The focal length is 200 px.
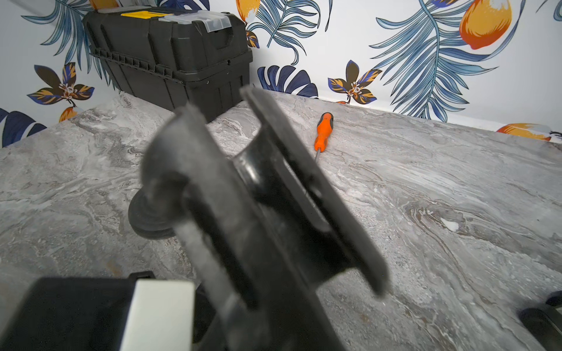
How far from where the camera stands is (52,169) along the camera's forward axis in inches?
14.40

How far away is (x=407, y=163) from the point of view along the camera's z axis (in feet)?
1.23

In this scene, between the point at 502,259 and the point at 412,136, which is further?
the point at 412,136

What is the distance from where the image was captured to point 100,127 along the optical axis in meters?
0.47

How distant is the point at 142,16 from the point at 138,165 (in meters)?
0.31

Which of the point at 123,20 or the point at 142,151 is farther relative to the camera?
the point at 123,20

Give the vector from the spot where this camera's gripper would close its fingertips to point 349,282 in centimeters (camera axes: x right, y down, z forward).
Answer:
(8.8, 6.9, 13.2)

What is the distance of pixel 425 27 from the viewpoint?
415 mm

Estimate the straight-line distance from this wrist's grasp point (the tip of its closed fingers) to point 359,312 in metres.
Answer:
0.17

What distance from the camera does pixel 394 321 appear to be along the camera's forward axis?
7.93 inches

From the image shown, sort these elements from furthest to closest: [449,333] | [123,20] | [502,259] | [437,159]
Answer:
[123,20] → [437,159] → [502,259] → [449,333]

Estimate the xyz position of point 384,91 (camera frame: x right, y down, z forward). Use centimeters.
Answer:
(29.7, -19.8, 52.0)

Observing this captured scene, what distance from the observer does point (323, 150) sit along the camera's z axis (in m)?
0.39

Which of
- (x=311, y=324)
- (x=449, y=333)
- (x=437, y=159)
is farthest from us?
(x=437, y=159)

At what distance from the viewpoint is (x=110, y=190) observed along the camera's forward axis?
1.076 ft

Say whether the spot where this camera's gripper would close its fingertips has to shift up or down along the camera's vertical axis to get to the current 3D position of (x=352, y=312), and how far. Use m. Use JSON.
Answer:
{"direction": "down", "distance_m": 0.087}

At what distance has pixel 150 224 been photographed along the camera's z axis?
0.27 meters

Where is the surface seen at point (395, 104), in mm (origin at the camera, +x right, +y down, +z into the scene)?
(331, -169, 528)

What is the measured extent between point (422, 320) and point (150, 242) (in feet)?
1.08

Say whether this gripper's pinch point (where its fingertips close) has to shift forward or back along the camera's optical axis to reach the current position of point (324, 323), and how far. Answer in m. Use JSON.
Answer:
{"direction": "back", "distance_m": 0.034}

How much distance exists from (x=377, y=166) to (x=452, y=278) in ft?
0.61

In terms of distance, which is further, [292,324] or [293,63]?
[293,63]

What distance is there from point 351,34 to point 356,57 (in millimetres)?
52

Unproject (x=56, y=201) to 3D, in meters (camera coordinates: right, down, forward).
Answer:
(-0.343, 0.044, 0.312)

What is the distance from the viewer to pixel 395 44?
451mm

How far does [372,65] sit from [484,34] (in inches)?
7.86

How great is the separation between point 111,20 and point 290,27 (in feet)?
1.39
